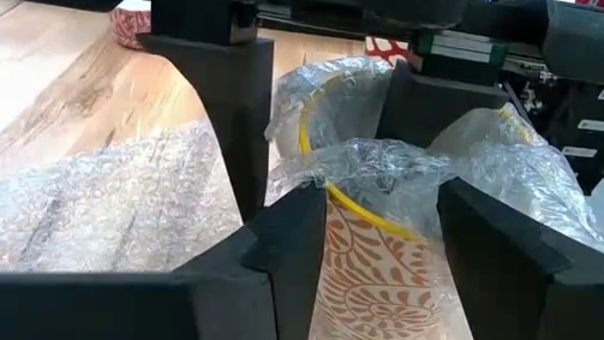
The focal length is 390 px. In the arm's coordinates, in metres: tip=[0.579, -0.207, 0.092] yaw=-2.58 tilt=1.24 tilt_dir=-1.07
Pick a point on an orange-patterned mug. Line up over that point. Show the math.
Orange-patterned mug: pixel (375, 273)
Where the gripper would land: (383, 196)
Gap right in the picture ≈ 0.001 m
Gap up in the picture ≈ -0.011 m
Picture right, in the arm's axes = (cos(yaw), sin(yaw)) = (cos(-2.58), sin(-2.58)) = (-0.846, -0.533)
Picture up, in the arm's axes = (-sin(yaw), cos(yaw)) = (0.533, -0.846)
Move = gap right × picture right + gap up × picture up = 0.001 × (-0.846, -0.533) + (-0.011) × (0.533, -0.846) = (-0.007, 0.009) m
New position = tip + move = (0.579, -0.207) + (-0.007, 0.009) = (0.572, -0.198) m
Length of the move = √((-0.007)² + 0.009²) = 0.011 m
Lined up already (within 0.02 m)? 0.011 < 0.02, so yes
